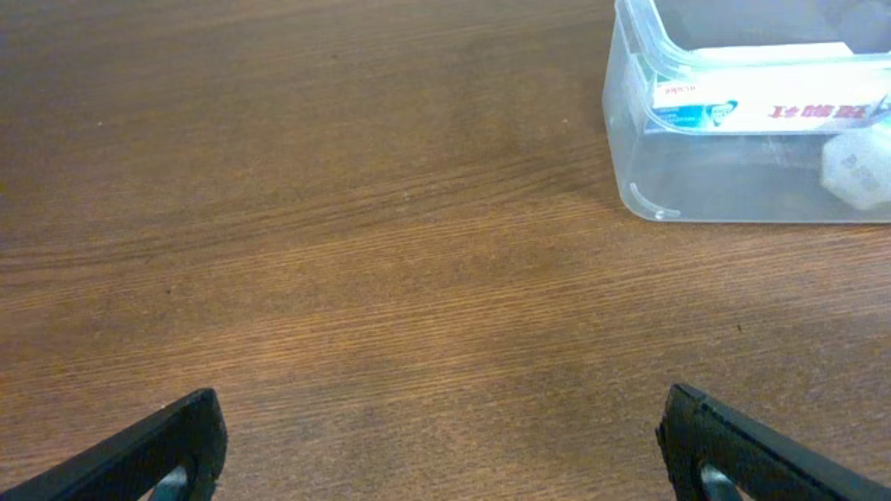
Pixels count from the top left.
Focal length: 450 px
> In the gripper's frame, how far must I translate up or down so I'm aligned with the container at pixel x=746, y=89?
Up by 0.044 m.
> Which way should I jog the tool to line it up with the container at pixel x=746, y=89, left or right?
Right.
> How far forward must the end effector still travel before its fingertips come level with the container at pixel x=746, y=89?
~0.188 m.
